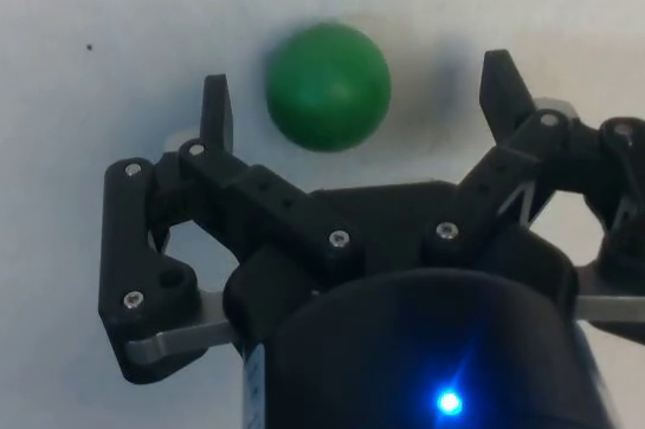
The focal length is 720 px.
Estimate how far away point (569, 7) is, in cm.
25.2
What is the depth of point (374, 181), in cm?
30.1
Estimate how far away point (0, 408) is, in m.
0.412
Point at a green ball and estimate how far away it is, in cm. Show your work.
Pixel: (328, 77)
Opposite edges: (329, 24), (329, 150)
Apparent size = 150 - 24 = 126 px
Real size ~ 4.3 cm
Distance = focal length * real size / apparent size = 720 * 4.3 / 126 = 24.6 cm
